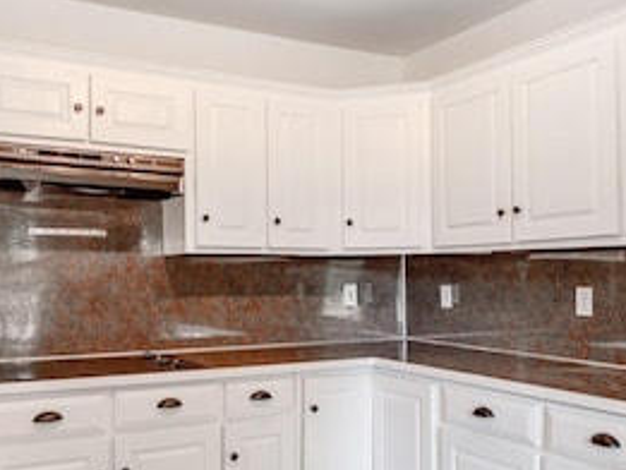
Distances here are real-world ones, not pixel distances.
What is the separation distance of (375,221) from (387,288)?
0.66m

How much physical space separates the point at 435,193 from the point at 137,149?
1.28 meters

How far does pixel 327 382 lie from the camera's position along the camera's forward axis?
113 inches

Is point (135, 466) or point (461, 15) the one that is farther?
point (461, 15)

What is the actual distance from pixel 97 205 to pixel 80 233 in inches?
5.8

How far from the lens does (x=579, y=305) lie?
2830mm

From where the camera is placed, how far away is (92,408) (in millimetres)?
2386

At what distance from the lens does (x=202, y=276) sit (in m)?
3.32

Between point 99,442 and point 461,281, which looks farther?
point 461,281

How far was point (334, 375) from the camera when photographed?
2.89 metres

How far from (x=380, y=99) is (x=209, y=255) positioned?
104cm

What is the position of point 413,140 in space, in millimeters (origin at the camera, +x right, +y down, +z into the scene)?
(449, -406, 3265)

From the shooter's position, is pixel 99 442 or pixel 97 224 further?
pixel 97 224

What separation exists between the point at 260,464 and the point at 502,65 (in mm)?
1808

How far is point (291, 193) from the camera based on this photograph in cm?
319

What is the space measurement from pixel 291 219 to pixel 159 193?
1.91 feet

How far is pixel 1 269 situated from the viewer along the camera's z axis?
285 centimetres

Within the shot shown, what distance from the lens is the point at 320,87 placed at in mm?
3561

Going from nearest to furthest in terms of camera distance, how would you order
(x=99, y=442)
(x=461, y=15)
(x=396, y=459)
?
(x=99, y=442) < (x=396, y=459) < (x=461, y=15)

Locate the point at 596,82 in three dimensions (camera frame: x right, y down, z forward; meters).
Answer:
(0.94, -0.49, 2.46)

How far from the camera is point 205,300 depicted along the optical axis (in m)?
3.31

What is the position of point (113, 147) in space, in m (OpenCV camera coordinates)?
(-0.77, -0.32, 2.79)

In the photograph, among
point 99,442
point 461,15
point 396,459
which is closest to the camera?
point 99,442
